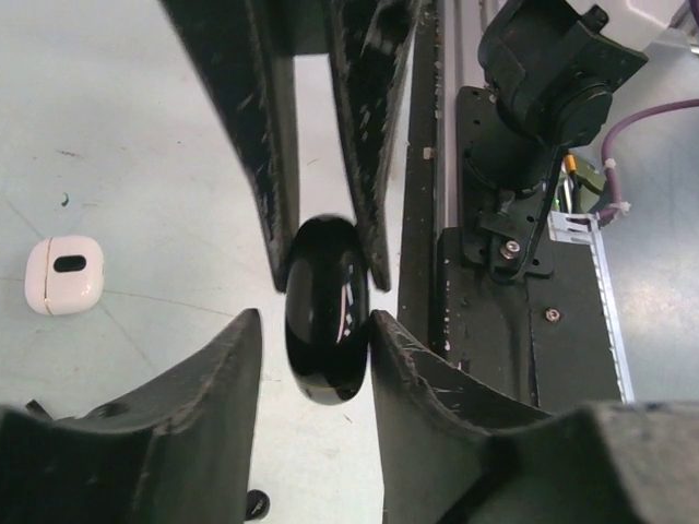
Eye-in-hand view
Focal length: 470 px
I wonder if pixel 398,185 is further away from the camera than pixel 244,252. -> Yes
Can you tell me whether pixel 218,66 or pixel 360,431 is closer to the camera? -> Pixel 218,66
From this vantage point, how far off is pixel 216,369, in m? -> Around 0.094m
